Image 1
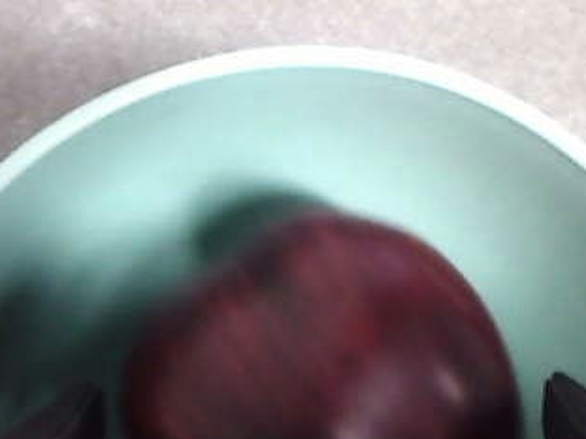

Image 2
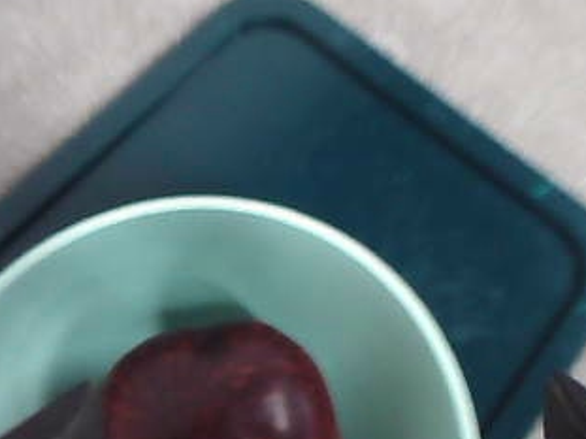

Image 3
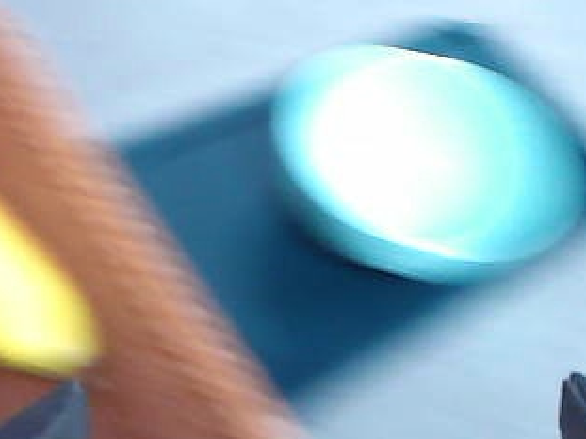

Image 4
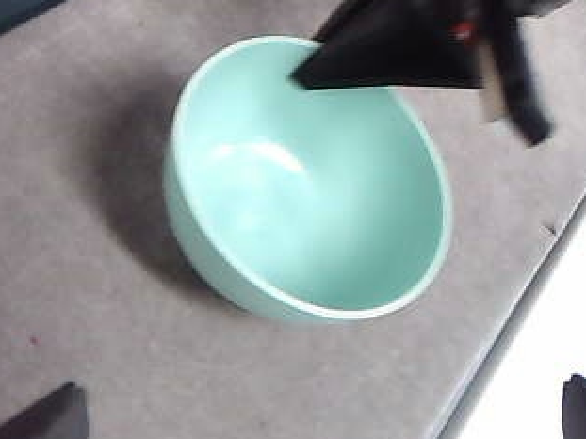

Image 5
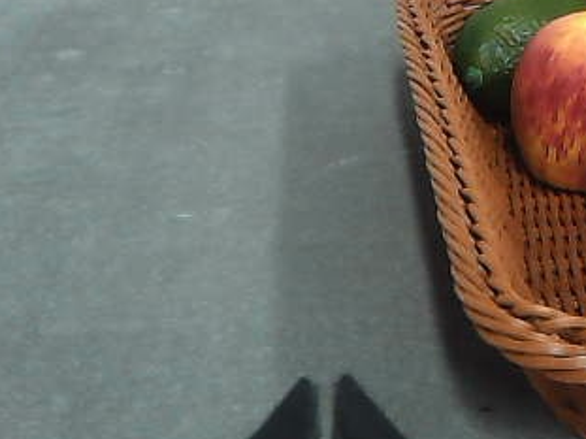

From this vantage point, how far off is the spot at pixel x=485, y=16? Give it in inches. 15.3
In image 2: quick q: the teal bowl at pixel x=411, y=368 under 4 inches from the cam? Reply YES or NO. NO.
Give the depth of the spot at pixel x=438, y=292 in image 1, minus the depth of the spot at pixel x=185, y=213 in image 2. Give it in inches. -3.8
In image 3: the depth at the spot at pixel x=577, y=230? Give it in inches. 18.3
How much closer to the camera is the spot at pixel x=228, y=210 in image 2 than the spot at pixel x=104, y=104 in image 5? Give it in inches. 10.2
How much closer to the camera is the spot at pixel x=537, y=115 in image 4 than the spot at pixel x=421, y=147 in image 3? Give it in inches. 4.3
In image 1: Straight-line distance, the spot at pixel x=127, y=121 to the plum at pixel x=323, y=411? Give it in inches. 2.0
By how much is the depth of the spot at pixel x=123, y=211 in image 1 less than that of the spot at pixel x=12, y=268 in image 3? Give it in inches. 7.1
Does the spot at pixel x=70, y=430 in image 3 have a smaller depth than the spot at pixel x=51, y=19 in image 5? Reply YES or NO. YES.
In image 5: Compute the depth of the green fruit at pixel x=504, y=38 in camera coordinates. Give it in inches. 14.8
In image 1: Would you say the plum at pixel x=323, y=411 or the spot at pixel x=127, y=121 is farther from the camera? spot at pixel x=127, y=121
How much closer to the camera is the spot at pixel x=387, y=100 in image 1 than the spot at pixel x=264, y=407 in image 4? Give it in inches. 8.7
